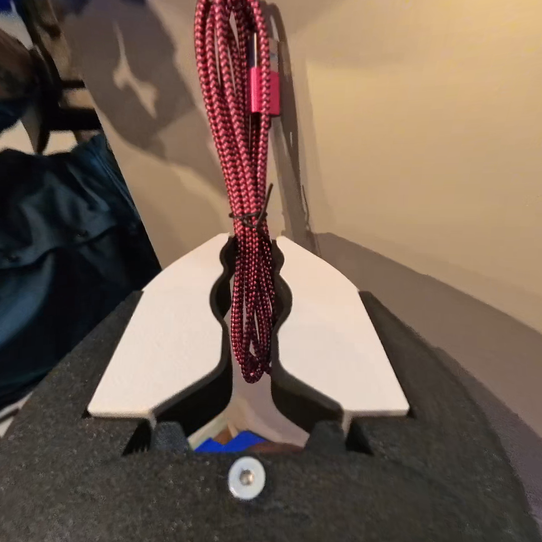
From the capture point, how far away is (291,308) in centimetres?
8.9

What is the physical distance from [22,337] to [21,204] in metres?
0.193

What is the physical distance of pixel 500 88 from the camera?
88mm

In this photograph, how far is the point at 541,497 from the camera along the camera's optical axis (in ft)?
0.433

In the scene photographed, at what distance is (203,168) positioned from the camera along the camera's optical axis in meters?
0.191

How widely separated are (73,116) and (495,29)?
2.171ft

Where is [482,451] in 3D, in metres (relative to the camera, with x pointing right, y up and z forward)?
(0.038, -0.033, 0.060)

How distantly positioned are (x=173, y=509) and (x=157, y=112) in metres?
0.217

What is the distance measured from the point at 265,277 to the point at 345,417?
0.256ft

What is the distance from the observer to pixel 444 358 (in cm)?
13.5

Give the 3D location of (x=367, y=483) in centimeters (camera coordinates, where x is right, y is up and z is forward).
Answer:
(1.5, -3.3, 5.1)

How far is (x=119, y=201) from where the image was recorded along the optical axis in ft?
1.632

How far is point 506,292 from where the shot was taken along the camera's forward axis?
109mm

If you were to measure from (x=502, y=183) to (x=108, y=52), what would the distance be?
0.251 meters

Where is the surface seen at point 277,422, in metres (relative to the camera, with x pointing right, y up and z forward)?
(0.004, -0.121, 0.257)

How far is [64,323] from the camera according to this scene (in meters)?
0.458

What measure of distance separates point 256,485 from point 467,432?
41 millimetres

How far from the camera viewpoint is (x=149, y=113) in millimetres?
204
